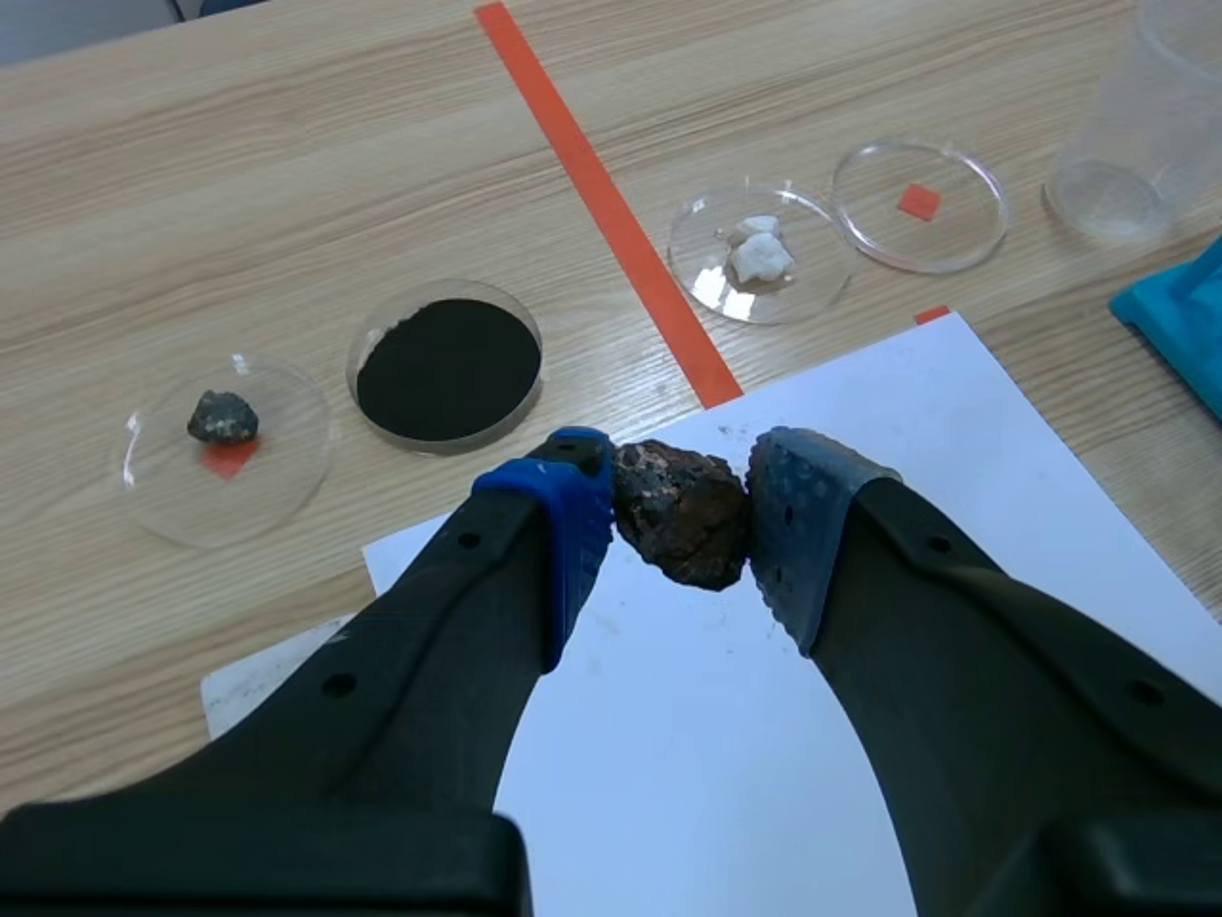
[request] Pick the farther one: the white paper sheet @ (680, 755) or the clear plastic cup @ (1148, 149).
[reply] clear plastic cup
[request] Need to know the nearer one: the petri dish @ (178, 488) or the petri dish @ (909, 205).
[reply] petri dish @ (178, 488)
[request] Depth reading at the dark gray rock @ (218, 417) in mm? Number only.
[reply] 312
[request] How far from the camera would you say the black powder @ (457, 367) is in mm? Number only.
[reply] 340
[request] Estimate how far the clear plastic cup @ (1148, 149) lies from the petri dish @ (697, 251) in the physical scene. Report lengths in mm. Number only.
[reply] 208
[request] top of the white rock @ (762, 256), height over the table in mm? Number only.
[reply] 16
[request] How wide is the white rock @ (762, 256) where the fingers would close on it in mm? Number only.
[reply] 27
